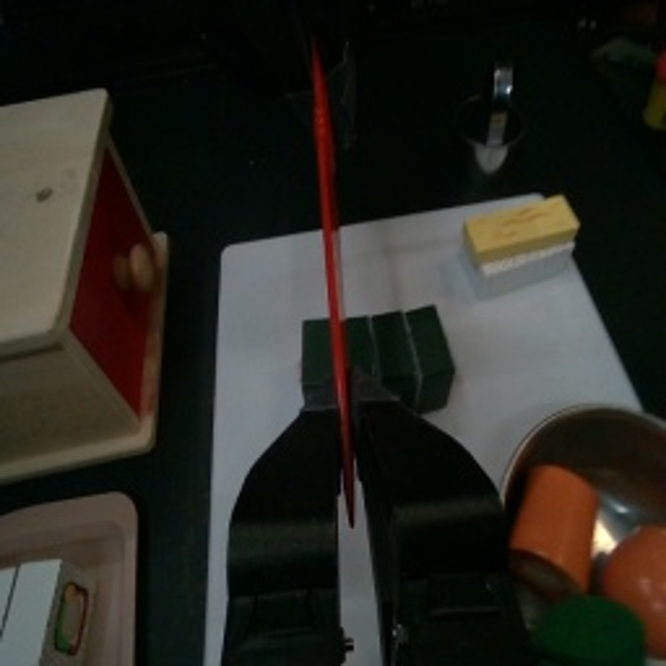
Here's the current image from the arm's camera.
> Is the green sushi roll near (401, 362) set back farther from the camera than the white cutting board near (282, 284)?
no
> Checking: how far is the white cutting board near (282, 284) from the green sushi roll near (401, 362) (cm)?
approx. 11 cm
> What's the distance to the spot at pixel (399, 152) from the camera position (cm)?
approx. 36 cm
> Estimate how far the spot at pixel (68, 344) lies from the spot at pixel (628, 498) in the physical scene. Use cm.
approx. 29 cm
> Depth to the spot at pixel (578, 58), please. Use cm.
approx. 41 cm
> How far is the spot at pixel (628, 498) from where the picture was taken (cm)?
approx. 21 cm
